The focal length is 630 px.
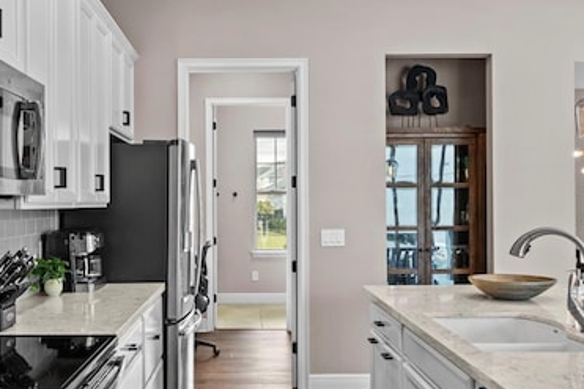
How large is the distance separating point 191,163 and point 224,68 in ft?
3.43

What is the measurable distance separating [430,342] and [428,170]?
11.2ft

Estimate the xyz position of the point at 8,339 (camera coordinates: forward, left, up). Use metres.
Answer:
(2.07, 0.95, -0.49)

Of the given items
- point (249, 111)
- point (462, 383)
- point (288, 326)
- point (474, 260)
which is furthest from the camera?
point (249, 111)

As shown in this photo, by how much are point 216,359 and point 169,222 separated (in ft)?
7.02

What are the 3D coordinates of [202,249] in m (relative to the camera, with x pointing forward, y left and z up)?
(4.32, 0.62, -0.38)

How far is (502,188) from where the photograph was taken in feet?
15.3

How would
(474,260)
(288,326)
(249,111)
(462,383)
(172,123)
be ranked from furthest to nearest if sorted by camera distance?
(249,111) → (288,326) → (474,260) → (172,123) → (462,383)

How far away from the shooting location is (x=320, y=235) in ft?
15.0

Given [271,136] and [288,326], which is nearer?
[288,326]

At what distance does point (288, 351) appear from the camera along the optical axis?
18.3 ft

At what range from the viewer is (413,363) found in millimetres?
2479

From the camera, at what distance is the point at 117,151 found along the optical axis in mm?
3584

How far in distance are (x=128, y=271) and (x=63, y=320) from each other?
1.11 meters

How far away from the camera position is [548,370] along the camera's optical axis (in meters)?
1.75

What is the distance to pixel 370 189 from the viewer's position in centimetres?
460

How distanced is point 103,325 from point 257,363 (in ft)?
10.1

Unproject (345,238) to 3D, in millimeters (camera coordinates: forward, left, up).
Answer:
(4569, -378, -316)

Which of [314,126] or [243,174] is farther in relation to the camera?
[243,174]

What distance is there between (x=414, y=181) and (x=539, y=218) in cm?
110

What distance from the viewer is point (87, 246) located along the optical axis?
322 centimetres

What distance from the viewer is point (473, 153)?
5429 millimetres

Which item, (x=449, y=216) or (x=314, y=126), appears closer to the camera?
(x=314, y=126)
